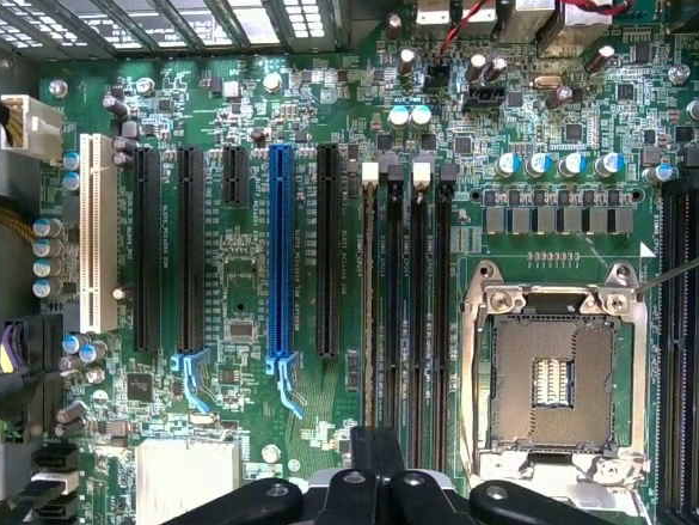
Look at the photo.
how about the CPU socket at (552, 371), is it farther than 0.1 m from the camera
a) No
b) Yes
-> b
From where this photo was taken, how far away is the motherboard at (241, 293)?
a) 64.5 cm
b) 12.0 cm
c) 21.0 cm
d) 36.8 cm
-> c
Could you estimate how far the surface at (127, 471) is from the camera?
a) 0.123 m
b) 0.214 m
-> b
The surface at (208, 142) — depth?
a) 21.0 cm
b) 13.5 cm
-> a
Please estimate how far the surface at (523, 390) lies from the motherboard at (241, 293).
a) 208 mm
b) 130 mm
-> b
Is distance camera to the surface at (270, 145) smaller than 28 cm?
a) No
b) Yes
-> b
